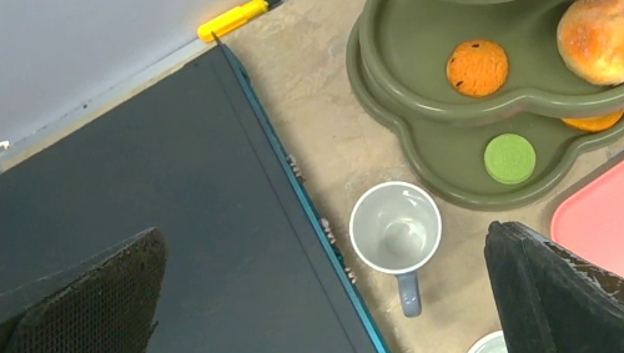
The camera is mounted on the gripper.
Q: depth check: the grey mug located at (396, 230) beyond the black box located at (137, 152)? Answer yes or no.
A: No
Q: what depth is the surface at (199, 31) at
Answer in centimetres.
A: Approx. 60.0 centimetres
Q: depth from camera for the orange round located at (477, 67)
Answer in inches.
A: Approx. 13.8 inches
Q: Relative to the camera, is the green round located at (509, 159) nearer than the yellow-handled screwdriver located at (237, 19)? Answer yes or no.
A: Yes
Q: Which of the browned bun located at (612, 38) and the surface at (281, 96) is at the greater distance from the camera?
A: The surface at (281, 96)
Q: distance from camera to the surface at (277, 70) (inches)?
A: Approx. 21.9 inches
